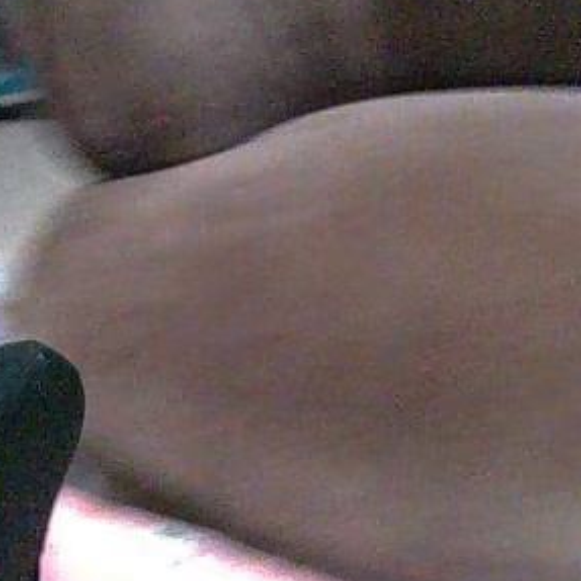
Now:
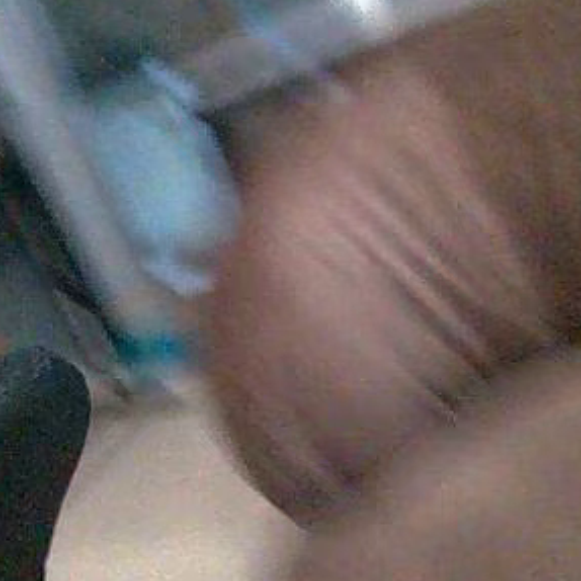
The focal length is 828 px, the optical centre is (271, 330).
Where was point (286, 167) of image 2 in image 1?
out of view
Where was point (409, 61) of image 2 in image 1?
out of view
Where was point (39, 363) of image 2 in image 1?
on the gripper
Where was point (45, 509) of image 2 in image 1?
on the gripper
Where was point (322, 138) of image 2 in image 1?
out of view
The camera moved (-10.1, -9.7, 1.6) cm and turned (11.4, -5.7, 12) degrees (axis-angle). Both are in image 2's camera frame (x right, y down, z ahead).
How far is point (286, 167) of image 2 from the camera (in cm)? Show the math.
In image 1: out of view, so can't triangulate
Depth by eye ≈ 73.9 cm
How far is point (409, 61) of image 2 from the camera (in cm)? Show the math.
In image 1: out of view, so can't triangulate
Depth by eye ≈ 77.3 cm
